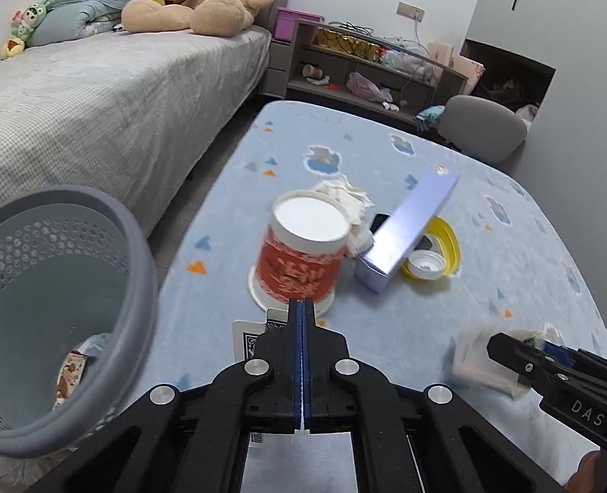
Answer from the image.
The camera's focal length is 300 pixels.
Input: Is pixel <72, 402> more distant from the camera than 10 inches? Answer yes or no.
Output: No.
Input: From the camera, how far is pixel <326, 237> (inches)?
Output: ~7.2 inches.
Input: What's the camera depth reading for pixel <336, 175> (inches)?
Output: ~15.6 inches.
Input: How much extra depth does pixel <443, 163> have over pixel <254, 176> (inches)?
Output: ~7.6 inches.
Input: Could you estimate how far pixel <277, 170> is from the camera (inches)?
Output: ~14.6 inches.
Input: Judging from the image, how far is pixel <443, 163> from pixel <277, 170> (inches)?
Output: ~14.6 inches.
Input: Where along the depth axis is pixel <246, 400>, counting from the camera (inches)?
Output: ~2.7 inches.
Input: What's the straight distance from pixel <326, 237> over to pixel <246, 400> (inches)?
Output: ~5.0 inches.
